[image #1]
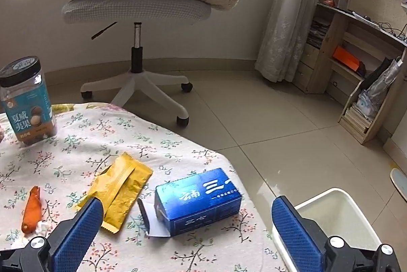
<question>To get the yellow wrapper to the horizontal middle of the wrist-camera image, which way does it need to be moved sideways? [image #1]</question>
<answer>right</answer>
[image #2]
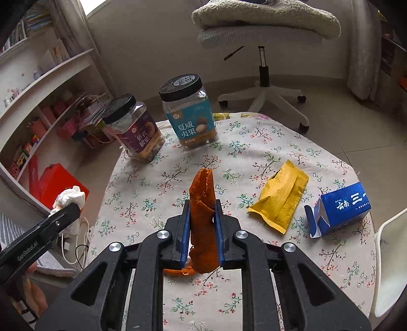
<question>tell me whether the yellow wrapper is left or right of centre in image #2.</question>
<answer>right</answer>
